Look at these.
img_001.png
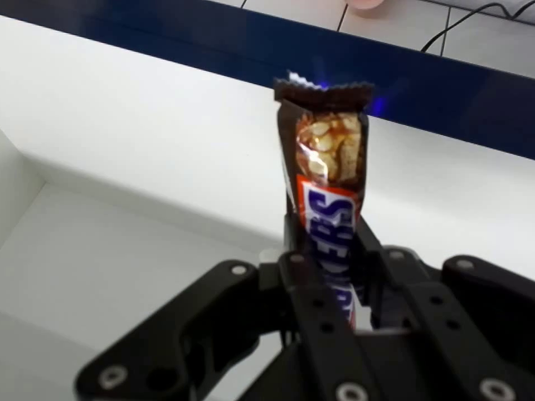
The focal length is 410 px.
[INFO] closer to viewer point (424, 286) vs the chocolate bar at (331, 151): point (424, 286)
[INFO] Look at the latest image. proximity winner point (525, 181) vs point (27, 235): point (525, 181)
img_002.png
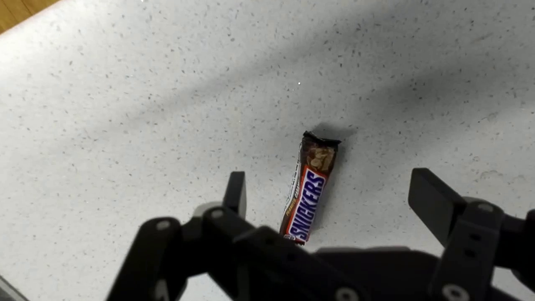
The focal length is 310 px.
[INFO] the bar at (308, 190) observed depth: 11.1 inches
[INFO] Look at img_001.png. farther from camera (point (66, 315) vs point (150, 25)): point (66, 315)
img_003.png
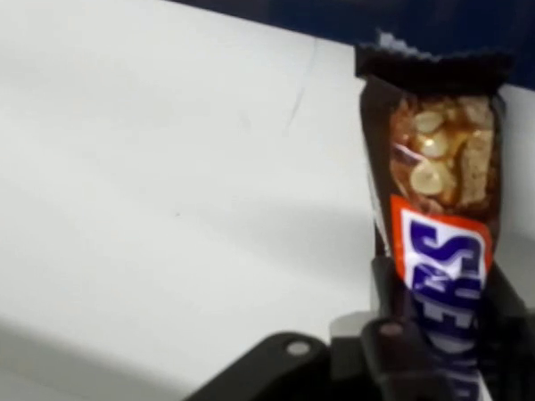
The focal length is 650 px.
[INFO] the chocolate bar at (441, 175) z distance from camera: 5.6 inches
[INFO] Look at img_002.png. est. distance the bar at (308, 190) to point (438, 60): 6.1 inches
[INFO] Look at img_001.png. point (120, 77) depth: 13.1 inches
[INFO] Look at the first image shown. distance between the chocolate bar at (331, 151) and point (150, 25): 9.3 inches
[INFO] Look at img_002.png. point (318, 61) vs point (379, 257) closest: point (379, 257)
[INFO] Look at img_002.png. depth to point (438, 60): 10.0 inches
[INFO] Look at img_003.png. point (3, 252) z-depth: 13.2 inches
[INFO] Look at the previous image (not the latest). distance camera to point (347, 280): 2.9 inches
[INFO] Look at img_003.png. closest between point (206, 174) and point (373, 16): point (373, 16)
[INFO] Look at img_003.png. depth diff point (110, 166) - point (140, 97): 1.3 inches
